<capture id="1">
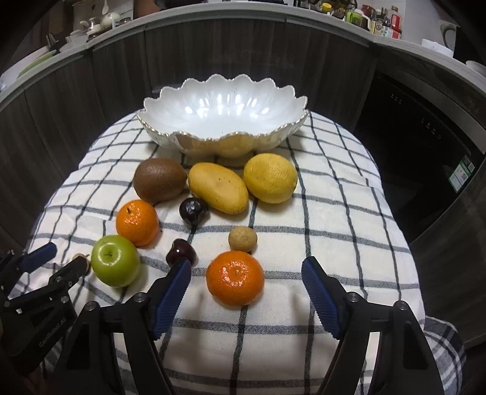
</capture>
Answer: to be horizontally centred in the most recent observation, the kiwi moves right.
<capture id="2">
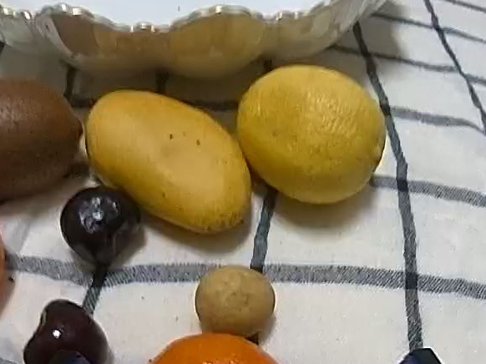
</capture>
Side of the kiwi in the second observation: left.
